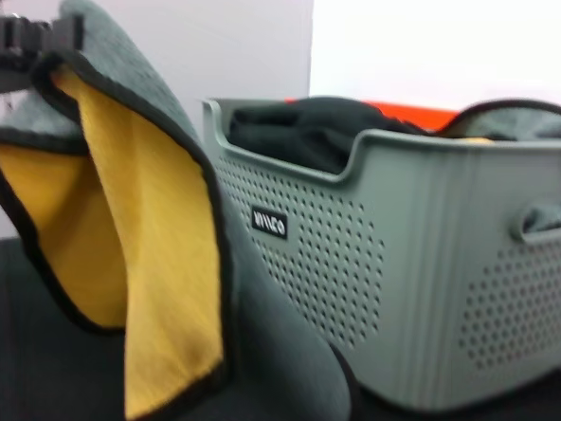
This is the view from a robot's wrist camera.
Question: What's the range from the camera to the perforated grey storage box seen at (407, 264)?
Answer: Approximately 384 millimeters.

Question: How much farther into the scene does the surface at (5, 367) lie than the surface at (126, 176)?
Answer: Approximately 171 millimeters.

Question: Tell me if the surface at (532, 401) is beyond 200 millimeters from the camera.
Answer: Yes.

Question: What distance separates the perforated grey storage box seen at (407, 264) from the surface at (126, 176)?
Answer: Approximately 203 millimeters.

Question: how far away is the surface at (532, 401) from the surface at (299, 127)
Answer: Approximately 289 millimeters.

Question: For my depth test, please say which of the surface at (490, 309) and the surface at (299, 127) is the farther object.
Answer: The surface at (299, 127).

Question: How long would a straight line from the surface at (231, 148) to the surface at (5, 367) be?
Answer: Approximately 256 millimeters.

